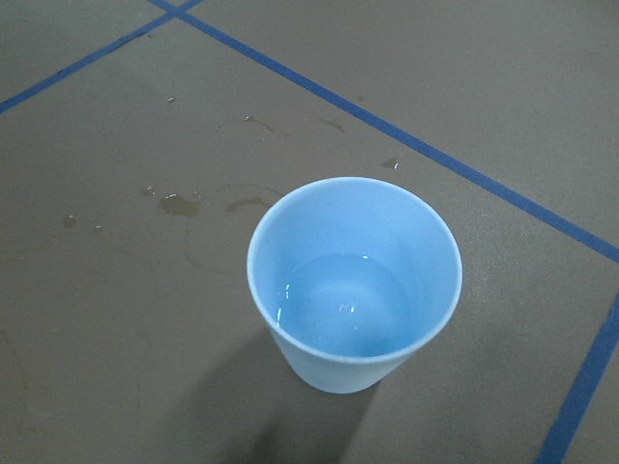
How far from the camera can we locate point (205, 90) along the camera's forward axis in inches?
13.19

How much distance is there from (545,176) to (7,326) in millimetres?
330

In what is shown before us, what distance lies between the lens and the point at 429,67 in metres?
0.352

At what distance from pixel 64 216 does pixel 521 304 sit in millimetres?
271

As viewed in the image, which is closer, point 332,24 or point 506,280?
point 506,280

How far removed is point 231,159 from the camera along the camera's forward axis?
298 millimetres

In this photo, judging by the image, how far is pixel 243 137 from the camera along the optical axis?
1.013ft

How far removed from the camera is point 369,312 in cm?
22.5

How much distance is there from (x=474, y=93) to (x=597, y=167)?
0.099 meters

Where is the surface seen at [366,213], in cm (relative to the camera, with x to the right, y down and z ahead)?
(2.4, -0.7, 19.2)

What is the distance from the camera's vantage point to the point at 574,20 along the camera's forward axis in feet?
1.278

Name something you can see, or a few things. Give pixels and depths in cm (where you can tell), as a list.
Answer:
- pale blue tapered cup (354, 280): 22.6 cm
- water (345, 307)

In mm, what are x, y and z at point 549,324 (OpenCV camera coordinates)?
(128, 50, 237)

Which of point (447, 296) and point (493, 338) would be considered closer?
point (447, 296)

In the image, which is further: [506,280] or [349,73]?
[349,73]

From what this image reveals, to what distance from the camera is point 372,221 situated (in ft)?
0.640

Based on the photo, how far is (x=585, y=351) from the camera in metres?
0.229

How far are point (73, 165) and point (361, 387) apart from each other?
0.231 meters
